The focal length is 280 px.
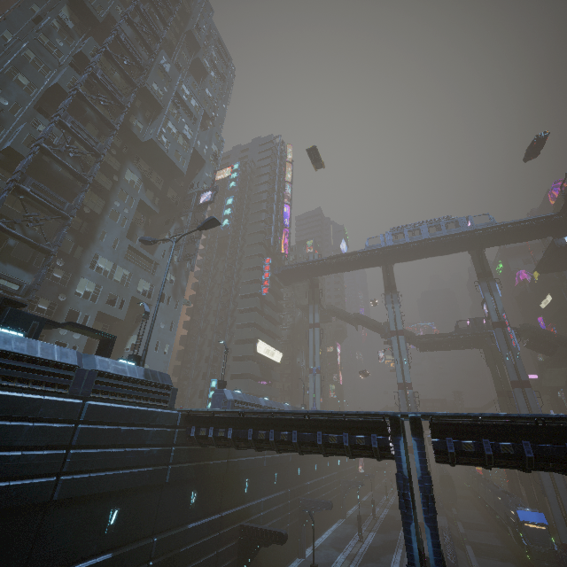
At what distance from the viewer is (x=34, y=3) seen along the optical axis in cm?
3012

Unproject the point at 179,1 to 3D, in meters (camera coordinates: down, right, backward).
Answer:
(-44.88, -16.56, -45.09)

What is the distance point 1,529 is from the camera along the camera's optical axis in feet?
32.0

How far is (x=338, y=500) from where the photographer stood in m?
43.8

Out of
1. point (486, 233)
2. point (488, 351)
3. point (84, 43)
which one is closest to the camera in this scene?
point (84, 43)

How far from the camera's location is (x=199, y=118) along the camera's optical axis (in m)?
44.7

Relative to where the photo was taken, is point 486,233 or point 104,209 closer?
point 104,209

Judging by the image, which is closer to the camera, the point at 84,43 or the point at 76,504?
the point at 76,504

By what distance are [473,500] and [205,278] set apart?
80.9 m

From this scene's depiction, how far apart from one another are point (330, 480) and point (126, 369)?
1495 inches

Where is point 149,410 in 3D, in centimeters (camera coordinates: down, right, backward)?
(696, -735, -1552)

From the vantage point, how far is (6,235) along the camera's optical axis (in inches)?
818

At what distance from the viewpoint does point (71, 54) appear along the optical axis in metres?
29.8

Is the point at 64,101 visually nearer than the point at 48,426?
No

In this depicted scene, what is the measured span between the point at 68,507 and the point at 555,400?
307 ft

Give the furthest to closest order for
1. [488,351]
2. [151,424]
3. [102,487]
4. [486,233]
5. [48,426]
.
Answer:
1. [488,351]
2. [486,233]
3. [151,424]
4. [102,487]
5. [48,426]

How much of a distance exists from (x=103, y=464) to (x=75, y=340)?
17165 millimetres

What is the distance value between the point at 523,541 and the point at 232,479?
33.5m

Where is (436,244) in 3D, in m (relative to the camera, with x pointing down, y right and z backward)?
(-6.84, 26.53, -49.22)

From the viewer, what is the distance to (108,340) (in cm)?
1748

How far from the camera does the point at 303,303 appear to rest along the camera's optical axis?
222 ft

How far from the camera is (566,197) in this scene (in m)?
40.9

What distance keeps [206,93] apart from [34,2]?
23974 millimetres
